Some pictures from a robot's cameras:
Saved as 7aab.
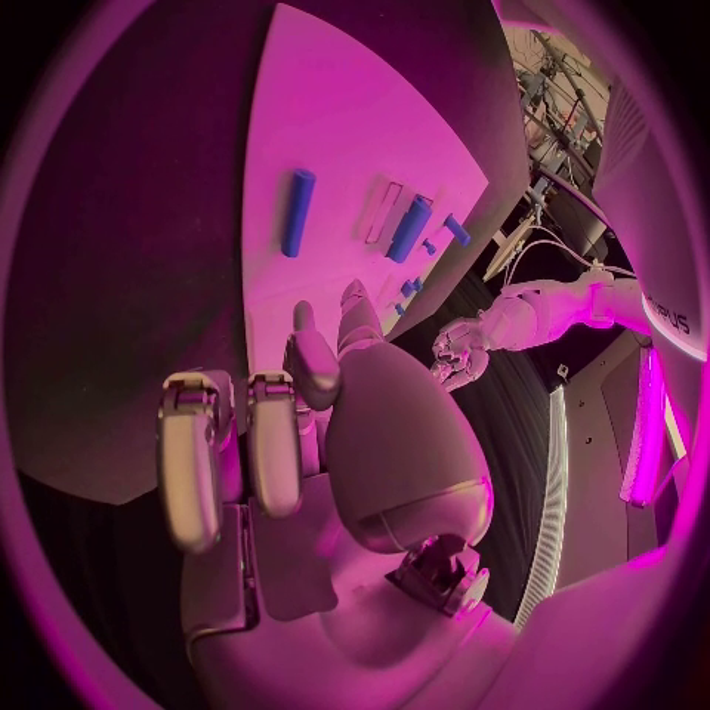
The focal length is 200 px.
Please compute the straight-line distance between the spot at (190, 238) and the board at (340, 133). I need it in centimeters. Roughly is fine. 11
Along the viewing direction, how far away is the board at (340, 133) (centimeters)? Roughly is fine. 10
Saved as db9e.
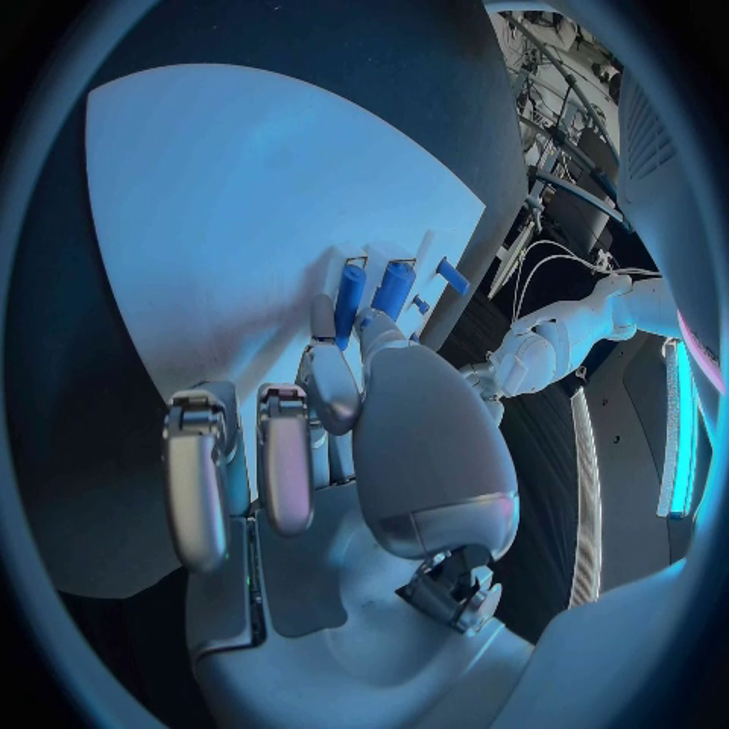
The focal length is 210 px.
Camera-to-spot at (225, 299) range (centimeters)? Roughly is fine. 9
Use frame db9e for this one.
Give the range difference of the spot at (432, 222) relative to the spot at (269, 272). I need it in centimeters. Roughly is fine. 8
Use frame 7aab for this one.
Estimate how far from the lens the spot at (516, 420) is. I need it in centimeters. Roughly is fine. 132
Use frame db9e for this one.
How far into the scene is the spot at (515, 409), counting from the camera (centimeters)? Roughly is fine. 126
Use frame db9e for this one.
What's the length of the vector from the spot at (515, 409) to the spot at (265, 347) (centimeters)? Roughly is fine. 170
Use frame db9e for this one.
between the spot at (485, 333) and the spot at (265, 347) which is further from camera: spot at (485, 333)
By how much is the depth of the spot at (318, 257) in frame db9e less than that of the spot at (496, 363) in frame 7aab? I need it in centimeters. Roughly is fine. 134
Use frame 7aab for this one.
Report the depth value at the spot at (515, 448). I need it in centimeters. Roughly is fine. 118
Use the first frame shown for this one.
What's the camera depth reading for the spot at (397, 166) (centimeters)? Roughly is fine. 15
